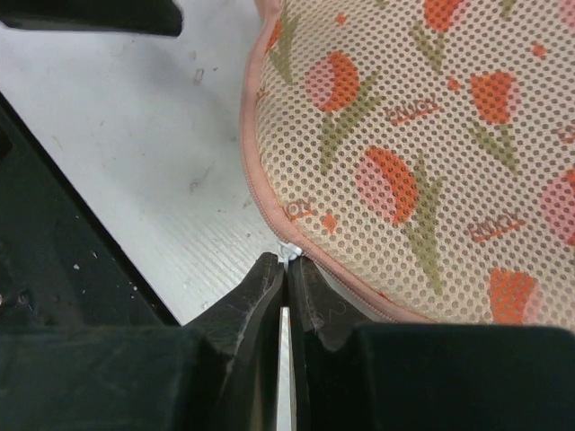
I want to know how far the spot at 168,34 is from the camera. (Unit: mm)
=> The camera is 175 mm from the spot at 168,34.
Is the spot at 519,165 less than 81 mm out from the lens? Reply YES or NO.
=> NO.
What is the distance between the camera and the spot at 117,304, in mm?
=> Somewhere near 228 mm.
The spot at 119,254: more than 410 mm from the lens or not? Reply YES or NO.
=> NO.
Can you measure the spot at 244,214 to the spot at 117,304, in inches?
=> 4 in
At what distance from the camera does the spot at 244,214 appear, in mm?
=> Depth: 219 mm.
